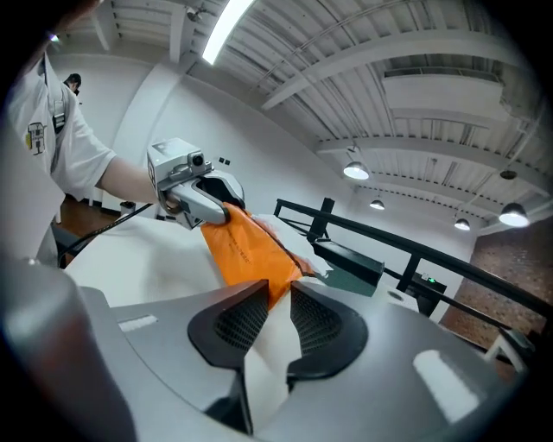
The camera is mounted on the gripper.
(1) Quick one: depth of the surface at <210, 152> (cm)? Round it. Don't use digits.
Solution: two hundred thirteen centimetres
(2) please estimate depth for the surface at <193, 276>
[cm] Round it. Don't use digits.
Solution: twenty-one centimetres
(3) I want to know how far the surface at <162, 163> is from the camera. [cm] Round it. Don't use digits.
Solution: fourteen centimetres
(4) Say whether the surface at <225, 151> is located less than 500 centimetres from the camera that shot this. Write 1 for yes and 0 for no.
Solution: 1
(5) I'd like the distance from the camera to the surface at <263, 198>. [cm] Round it. Don't use digits.
Solution: three hundred four centimetres
(6) Please estimate how far the surface at <263, 198> lies from the surface at <210, 152>. [cm] Round it. Don't use digits.
Solution: one hundred fifty centimetres
(7) Please compute the straight-line distance between the surface at <162, 163> and the surface at <193, 276>. [cm] Round it. Don't use digits.
Solution: twenty centimetres
(8) Between the surface at <225, 151> and the surface at <303, 162>, how far is it (cm)? Round it. Don't use digits.
Solution: two hundred two centimetres
